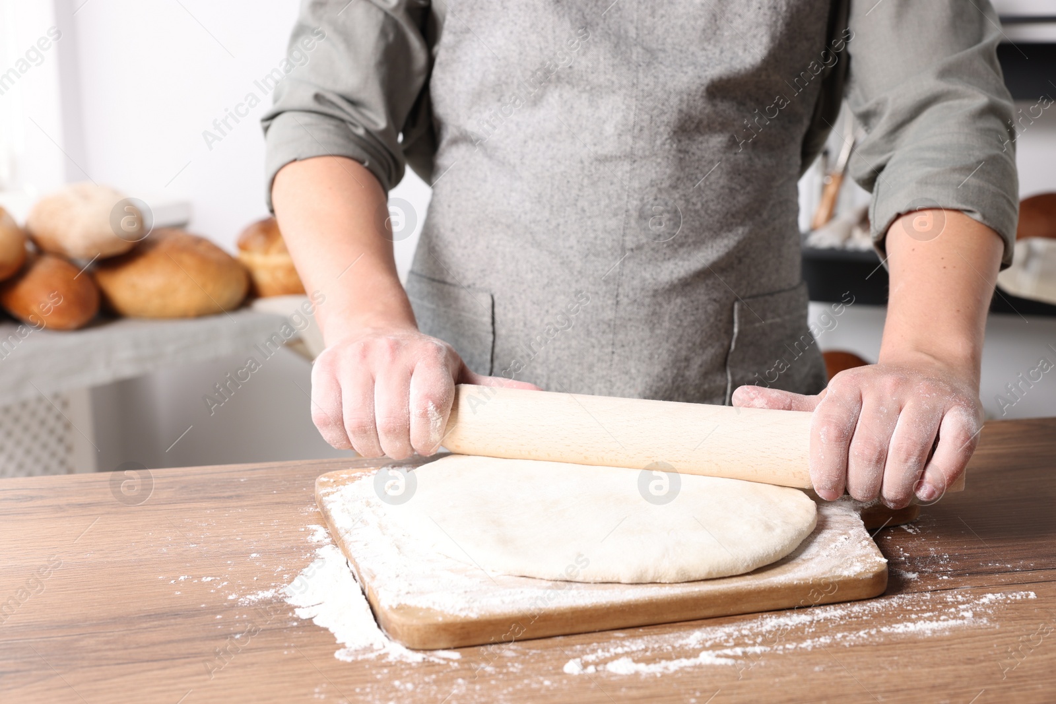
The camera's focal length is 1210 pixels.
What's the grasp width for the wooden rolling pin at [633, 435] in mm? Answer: 45 mm.
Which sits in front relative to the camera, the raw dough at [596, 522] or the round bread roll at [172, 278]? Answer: The raw dough.
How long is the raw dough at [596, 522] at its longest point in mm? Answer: 282 mm.
